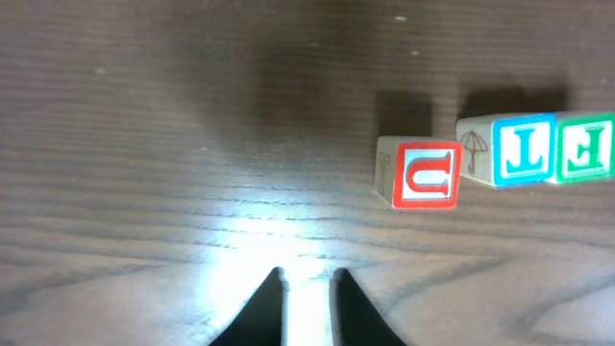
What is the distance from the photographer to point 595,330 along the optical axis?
19.4 cm

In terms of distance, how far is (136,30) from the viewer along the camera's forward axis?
0.143 m

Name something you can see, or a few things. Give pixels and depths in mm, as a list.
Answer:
- red-faced block (429, 173): 134 mm
- blue-faced block (524, 149): 136 mm
- green-faced block (586, 145): 138 mm

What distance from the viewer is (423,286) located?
17.9cm

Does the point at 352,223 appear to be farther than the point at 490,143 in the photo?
Yes

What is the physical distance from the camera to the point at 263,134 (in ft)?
0.512

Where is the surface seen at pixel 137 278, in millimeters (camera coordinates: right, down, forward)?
(-91, 55, 164)

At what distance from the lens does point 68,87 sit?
14.5 centimetres

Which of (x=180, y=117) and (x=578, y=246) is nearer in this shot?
(x=180, y=117)

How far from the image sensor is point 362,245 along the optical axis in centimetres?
17.1

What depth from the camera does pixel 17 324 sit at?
0.537 ft

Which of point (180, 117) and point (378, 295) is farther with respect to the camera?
point (378, 295)

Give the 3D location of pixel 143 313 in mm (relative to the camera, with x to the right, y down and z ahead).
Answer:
(-90, 76, 168)

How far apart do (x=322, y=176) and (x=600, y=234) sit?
169 mm

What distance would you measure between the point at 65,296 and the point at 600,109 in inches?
11.95

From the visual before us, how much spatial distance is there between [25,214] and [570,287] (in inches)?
12.03

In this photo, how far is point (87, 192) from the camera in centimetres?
15.4

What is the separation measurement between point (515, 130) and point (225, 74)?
13.4 centimetres
